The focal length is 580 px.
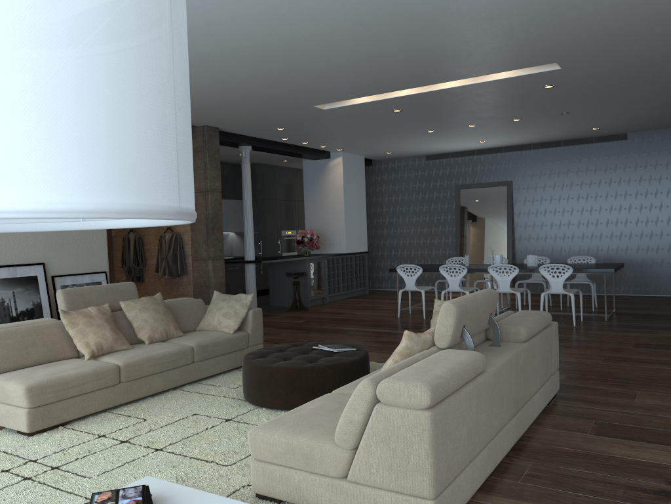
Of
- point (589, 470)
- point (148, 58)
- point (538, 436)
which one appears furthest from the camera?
point (538, 436)

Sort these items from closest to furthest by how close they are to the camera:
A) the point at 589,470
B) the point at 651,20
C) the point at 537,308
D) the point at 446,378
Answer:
the point at 446,378
the point at 589,470
the point at 651,20
the point at 537,308

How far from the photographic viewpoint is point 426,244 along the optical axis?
1288 cm

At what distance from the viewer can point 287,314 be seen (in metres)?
9.87

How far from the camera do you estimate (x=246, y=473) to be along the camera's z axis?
10.6ft

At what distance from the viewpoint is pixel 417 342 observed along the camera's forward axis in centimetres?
317

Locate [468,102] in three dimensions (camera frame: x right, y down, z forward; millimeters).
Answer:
(1739, -1962, 7616)

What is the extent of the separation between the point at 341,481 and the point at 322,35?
362cm

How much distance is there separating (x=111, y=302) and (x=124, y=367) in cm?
94

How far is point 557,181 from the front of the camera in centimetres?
1138

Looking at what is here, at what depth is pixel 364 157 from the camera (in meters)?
12.6

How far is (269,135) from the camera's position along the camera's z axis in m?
9.58

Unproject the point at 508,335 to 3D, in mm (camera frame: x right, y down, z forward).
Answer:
(1121, 540, 3758)

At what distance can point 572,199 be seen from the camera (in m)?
11.2

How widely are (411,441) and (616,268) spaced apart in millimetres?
6700

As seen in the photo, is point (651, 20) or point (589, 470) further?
point (651, 20)

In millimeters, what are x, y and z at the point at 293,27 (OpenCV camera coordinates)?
(-334, -1797, 4667)

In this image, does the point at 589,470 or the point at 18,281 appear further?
the point at 18,281

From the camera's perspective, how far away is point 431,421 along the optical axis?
7.86 feet

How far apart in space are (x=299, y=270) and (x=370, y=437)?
8372 millimetres

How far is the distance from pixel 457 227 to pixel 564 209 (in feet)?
7.12

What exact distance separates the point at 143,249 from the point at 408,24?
637 cm

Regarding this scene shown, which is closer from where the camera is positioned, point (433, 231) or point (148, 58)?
point (148, 58)
